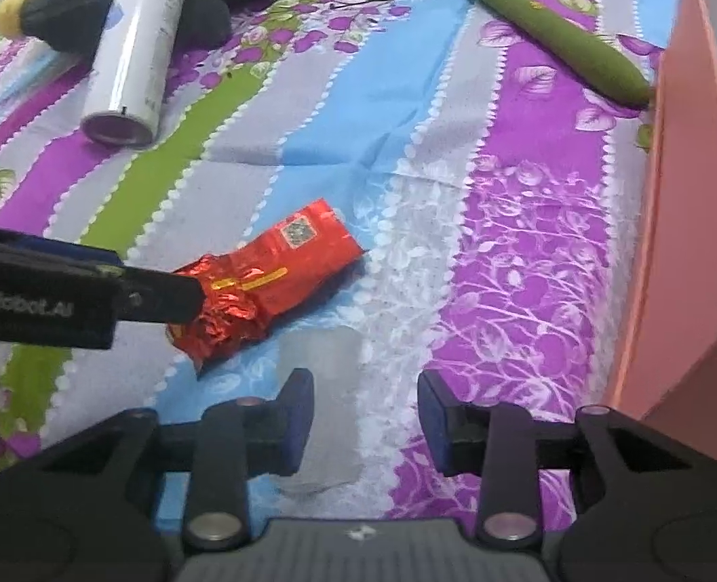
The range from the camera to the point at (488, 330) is 0.206 m.
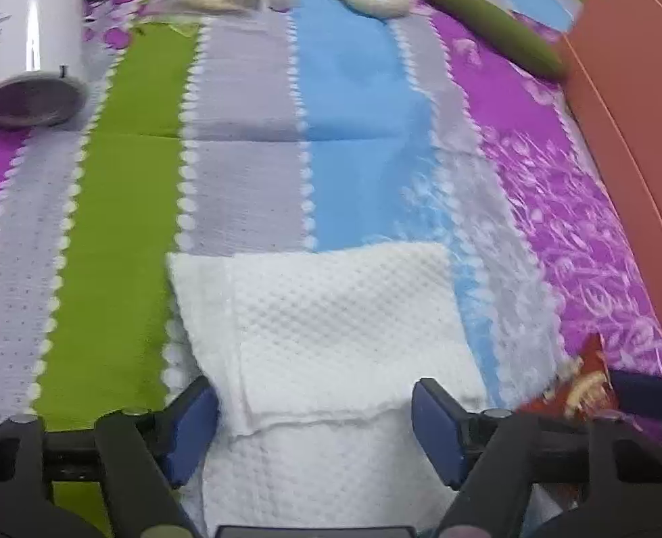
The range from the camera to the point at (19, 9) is 0.179 m.
